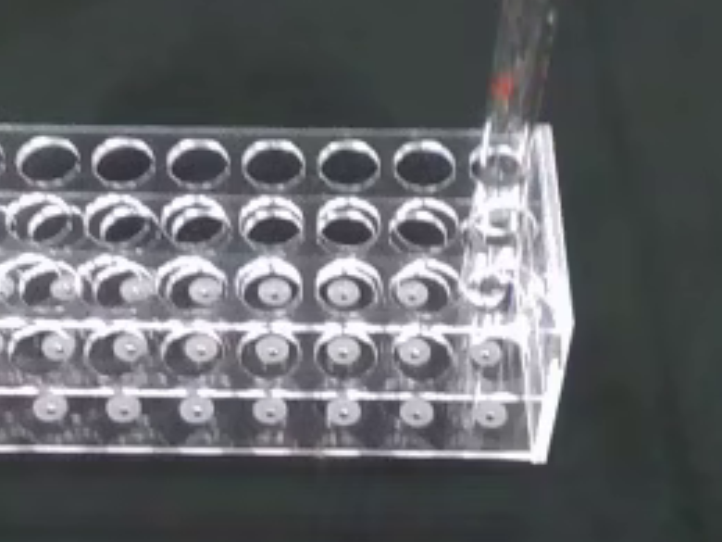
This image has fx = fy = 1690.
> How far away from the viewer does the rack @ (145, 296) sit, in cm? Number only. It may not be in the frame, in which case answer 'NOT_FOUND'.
53.6
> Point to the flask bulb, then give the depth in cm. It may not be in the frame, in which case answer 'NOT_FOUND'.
NOT_FOUND
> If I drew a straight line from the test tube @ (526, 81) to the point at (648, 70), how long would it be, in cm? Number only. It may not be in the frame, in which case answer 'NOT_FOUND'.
16.7
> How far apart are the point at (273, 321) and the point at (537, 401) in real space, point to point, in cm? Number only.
8.5
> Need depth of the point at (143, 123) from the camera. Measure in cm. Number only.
63.5
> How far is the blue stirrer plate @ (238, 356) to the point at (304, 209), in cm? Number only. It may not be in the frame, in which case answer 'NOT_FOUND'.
NOT_FOUND
